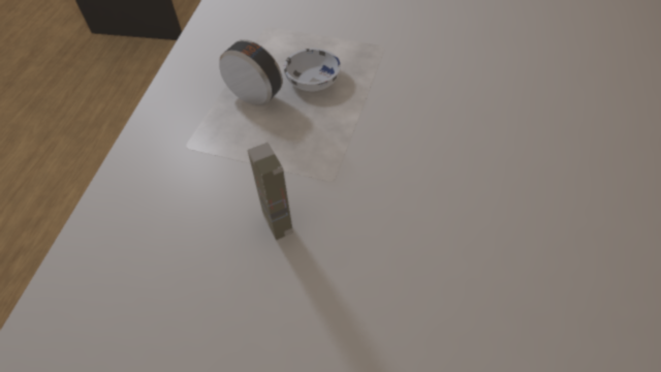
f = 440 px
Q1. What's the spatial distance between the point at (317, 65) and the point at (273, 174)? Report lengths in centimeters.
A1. ~31.2 cm

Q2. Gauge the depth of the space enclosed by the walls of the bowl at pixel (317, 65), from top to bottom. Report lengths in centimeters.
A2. ~2.1 cm

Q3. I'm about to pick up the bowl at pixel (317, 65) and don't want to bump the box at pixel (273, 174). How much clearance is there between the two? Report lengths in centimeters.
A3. ~19.1 cm

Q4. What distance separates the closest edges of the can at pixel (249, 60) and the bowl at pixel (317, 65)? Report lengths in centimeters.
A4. ~1.7 cm

